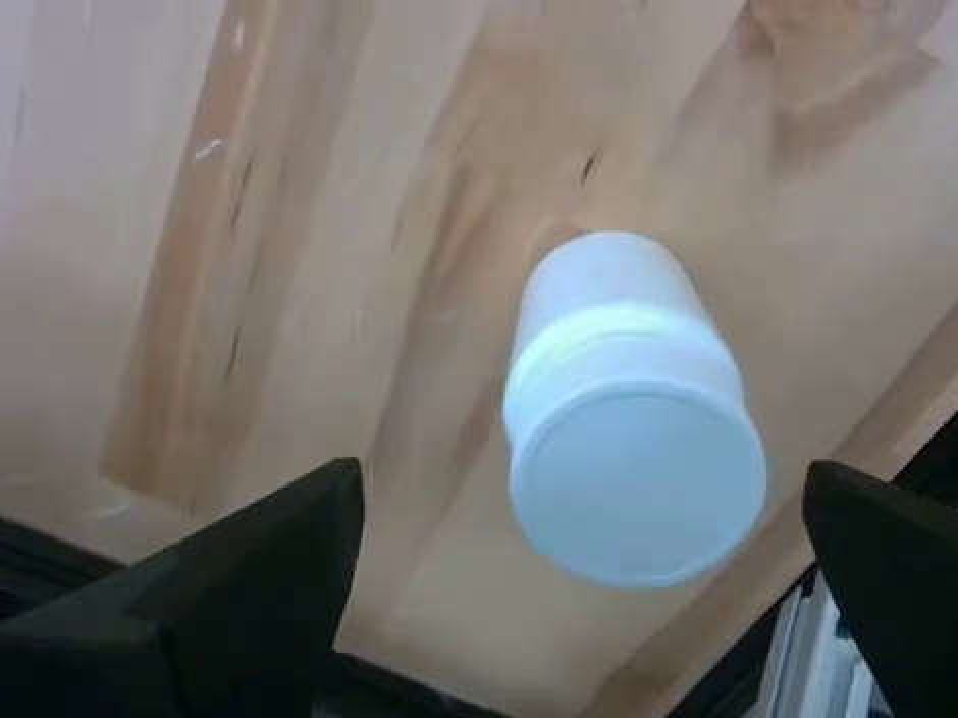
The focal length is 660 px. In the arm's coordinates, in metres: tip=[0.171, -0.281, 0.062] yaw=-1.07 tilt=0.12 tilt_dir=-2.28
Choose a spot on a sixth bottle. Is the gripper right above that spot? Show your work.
Sixth bottle: pixel (628, 433)
Going straight down, the gripper lands at: (588, 488)
Error right in the picture ≈ 0.003 m
Error up in the picture ≈ 0.019 m
Picture right, in the arm's axes = (cos(yaw), sin(yaw)) = (cos(-1.07), sin(-1.07)) = (0.480, -0.877)
Picture up, in the arm's axes = (-sin(yaw), cos(yaw)) = (0.877, 0.480)
Move = error right * picture right + error up * picture up = 0.003 * (0.480, -0.877) + 0.019 * (0.877, 0.480) = (0.018, 0.006) m
New position = tip + move = (0.171, -0.281) + (0.018, 0.006) = (0.189, -0.275) m
Length of the move = sqrt(0.018^2 + 0.006^2) = 0.019 m
Lined up (within 0.02 m)? 0.019 < 0.02, so yes
